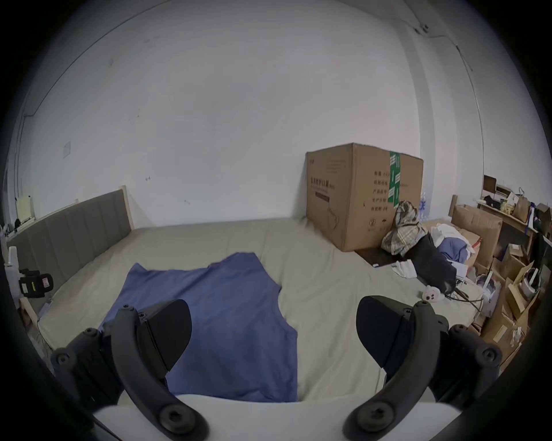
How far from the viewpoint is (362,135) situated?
1212mm

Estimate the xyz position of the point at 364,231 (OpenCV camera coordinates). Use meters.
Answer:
(0.457, 0.053, 0.763)

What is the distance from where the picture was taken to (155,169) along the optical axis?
954 mm

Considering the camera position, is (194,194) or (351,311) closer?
(351,311)

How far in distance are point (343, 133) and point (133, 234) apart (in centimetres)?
186.4

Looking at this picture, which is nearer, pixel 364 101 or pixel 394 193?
pixel 394 193

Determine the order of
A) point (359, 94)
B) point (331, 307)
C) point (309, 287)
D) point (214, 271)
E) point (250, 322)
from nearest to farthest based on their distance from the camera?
point (250, 322) → point (331, 307) → point (309, 287) → point (214, 271) → point (359, 94)

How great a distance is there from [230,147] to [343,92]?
108.4 centimetres

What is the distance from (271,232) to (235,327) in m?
0.667

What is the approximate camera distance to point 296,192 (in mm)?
1265

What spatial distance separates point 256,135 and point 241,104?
267mm

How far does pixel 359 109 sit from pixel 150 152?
1.765m

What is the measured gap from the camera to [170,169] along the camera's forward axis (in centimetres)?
98.6

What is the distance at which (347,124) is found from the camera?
1152 mm

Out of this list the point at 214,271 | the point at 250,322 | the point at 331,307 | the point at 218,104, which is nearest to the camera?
the point at 250,322

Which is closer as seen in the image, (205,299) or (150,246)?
(205,299)

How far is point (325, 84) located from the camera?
997 millimetres

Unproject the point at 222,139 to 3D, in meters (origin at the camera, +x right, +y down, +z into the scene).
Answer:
(-0.373, -0.569, 1.016)

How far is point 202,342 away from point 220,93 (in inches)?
53.77

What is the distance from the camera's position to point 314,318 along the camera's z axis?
392 millimetres

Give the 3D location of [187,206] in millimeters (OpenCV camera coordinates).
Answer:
(-660, -107, 1102)

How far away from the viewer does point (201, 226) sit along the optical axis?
109.3 cm

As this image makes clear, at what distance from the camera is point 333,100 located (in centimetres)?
105.9
